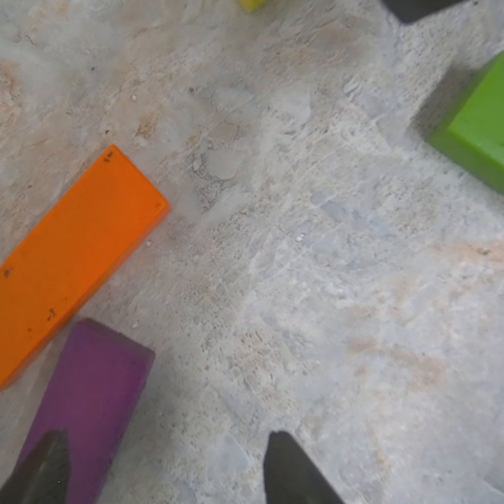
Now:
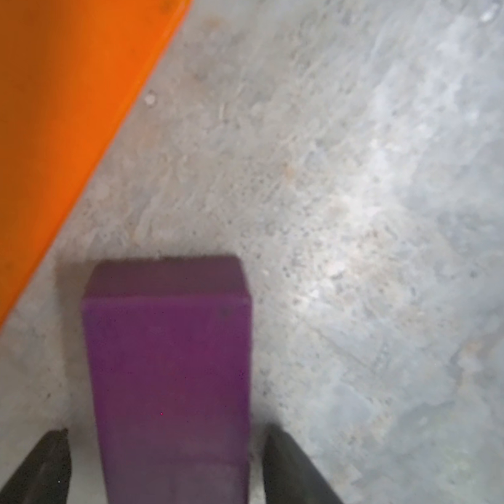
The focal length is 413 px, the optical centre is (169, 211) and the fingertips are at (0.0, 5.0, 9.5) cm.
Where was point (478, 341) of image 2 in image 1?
[311, 421]
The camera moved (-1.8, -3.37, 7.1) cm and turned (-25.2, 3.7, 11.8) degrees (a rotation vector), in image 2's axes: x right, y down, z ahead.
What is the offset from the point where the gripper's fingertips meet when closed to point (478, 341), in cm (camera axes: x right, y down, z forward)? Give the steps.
Same point in image 1: (311, 421)
Lens distortion: small
With the camera's turn undone = (311, 421) rotated by (25.2, -3.7, -11.8) degrees = (287, 197)
Parallax in x = 287 - 478 = -191 px
Pixels from centre = 287 - 169 = 118 px
Depth = (focal length * move right - pixels from centre * move ahead) / parallax = (413 * (-1.8) - 118 * 7.1) / (-191) = (-743.4 - 837.8) / (-191) = -1581.2 / (-191) = 8.3 cm
Right of the camera ≈ 6.2 cm
Down from the camera ≈ 2.4 cm
From the fingertips = (right, down, depth) - fingertips = (6.2, 2.4, 8.3) - (0.0, 5.0, 9.5) = (6.2, -2.6, -1.2) cm
Between the fingers? no
